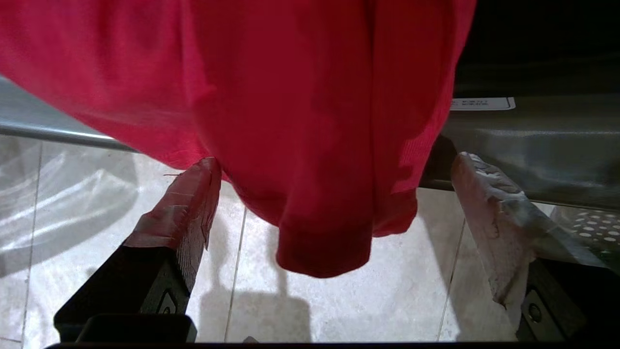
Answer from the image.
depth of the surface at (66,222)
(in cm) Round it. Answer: The depth is 51 centimetres.
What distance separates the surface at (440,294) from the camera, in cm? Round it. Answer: Its depth is about 49 centimetres.
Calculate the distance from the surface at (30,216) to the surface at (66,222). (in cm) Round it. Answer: 6 centimetres
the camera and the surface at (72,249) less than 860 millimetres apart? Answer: yes
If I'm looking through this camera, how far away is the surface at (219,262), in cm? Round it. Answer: Roughly 50 centimetres.
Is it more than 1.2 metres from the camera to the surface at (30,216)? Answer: no
